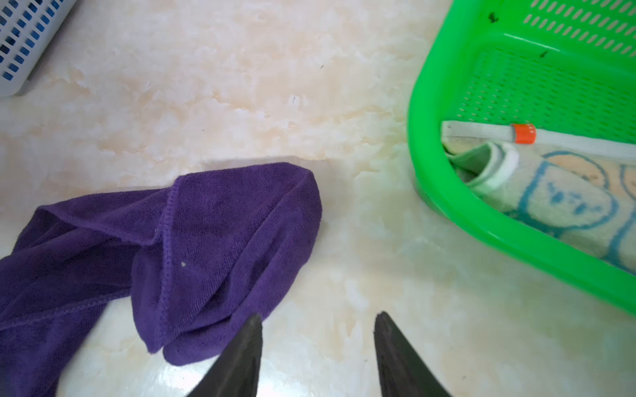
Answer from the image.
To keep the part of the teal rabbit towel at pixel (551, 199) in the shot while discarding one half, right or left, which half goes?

left

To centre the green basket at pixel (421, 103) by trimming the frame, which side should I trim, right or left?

left

